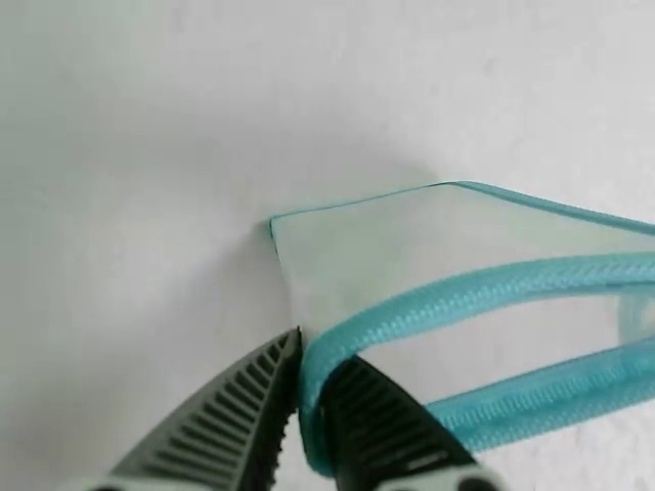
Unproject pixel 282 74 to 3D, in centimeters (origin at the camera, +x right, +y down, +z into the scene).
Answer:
(-3.0, -11.4, 30.2)

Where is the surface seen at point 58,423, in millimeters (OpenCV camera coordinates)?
(-161, 104, 276)

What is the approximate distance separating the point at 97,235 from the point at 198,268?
65mm

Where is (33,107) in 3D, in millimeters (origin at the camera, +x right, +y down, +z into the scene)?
(-187, -89, 293)

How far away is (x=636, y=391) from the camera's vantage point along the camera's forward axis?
0.131m

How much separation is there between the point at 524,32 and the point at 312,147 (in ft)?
0.533

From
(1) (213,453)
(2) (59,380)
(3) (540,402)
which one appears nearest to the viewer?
(1) (213,453)

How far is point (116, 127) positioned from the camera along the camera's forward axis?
0.294 metres

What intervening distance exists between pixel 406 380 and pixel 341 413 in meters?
0.201

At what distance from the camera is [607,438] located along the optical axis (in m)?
0.297

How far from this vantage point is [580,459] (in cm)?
29.5

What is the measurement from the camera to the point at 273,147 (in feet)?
0.974

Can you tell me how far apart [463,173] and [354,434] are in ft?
0.779

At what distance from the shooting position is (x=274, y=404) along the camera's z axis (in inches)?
4.21

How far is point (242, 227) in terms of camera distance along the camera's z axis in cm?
29.1

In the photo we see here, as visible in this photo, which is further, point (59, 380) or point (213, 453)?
point (59, 380)

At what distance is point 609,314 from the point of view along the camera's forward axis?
0.286 meters

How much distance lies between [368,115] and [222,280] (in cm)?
14.2

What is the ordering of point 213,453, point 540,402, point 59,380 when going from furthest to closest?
1. point 59,380
2. point 540,402
3. point 213,453

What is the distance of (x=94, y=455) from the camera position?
0.275 m

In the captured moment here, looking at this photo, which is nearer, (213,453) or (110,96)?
(213,453)

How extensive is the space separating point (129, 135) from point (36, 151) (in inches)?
2.29

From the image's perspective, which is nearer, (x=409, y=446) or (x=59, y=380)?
(x=409, y=446)
